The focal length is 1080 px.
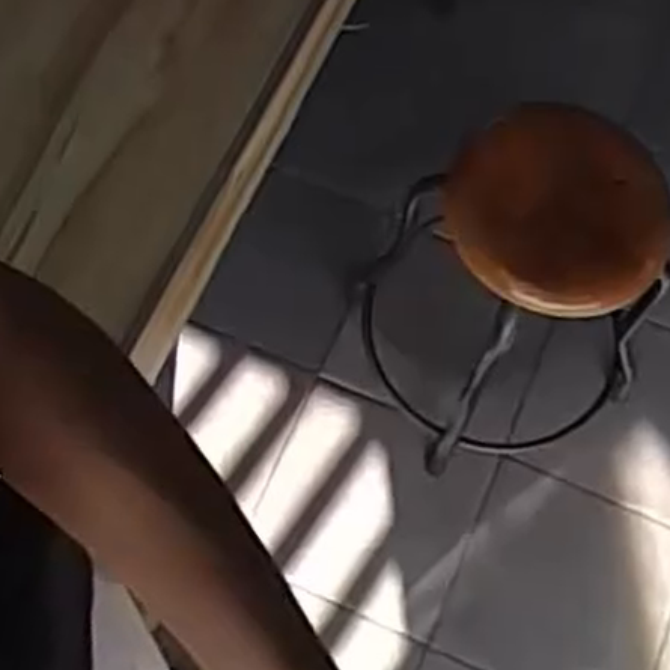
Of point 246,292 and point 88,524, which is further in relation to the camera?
point 246,292

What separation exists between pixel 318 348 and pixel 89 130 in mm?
763

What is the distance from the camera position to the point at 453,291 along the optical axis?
150.4 centimetres

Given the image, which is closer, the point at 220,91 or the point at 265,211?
the point at 220,91

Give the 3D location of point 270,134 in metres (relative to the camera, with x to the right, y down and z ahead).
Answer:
(-0.056, -0.175, 0.936)

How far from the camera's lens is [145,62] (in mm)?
913

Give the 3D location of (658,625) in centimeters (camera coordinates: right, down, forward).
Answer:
(42.9, 38.5, 145.6)

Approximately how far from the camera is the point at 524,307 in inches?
46.04

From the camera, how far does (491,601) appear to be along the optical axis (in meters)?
1.481

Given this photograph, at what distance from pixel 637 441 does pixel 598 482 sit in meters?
0.084

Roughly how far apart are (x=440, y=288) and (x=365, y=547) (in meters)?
0.371

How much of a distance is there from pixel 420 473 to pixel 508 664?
0.274 m

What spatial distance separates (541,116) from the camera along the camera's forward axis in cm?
118.9

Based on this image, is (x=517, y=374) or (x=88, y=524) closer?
(x=88, y=524)

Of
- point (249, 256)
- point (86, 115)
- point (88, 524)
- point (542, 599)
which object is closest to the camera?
point (88, 524)

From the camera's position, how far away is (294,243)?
1554mm

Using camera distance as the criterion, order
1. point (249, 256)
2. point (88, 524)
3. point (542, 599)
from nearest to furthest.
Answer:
point (88, 524) → point (249, 256) → point (542, 599)

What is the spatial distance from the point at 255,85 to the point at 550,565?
85.4 centimetres

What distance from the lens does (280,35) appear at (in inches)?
37.18

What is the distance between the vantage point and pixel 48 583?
0.504m

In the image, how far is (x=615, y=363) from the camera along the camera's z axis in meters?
1.497

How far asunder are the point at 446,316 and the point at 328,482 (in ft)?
0.933

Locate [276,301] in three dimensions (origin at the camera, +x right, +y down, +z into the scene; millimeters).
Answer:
(-75, -42, 1376)
